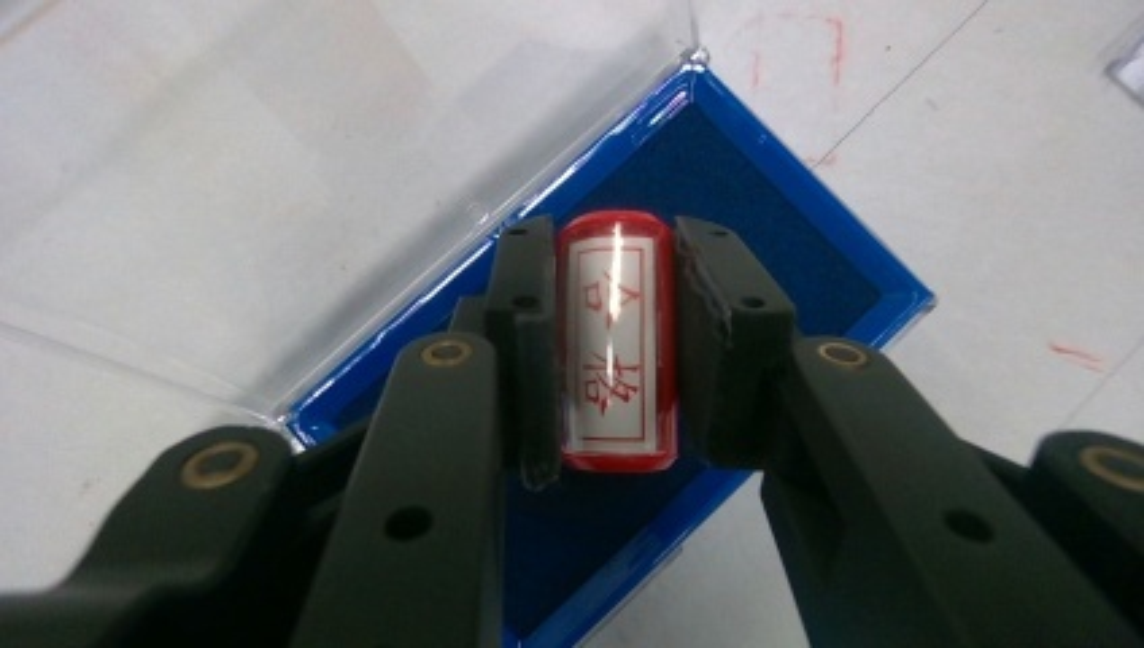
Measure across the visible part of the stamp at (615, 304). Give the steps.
Actual span ≈ 4.6 cm
Edge pixels: (614, 211), (619, 470)
Apparent span = √((619 − 614)² + (470 − 211)²) = 259 px
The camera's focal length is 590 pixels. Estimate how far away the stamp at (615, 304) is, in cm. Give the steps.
Depth = focal length × actual span ÷ apparent span = 590 × 4.6 ÷ 259 = 10.5 cm
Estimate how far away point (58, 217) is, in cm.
15.6
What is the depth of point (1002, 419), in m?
0.15
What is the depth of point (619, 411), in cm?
10.2
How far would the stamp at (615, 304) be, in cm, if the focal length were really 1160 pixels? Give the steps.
Depth = focal length × actual span ÷ apparent span = 1160 × 4.6 ÷ 259 = 20.6 cm
